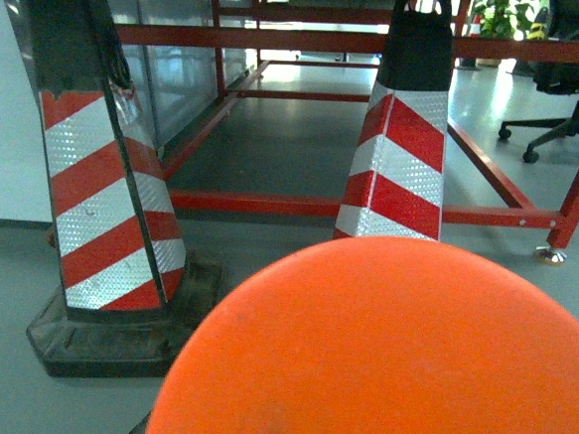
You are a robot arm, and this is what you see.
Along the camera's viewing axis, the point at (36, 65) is 60.0 centimetres out.
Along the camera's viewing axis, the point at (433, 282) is 7.5 centimetres out.
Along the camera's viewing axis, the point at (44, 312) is 82.4 centimetres out.
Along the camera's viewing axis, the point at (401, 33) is 63.2 centimetres out.
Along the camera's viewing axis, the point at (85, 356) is 73.5 centimetres out.
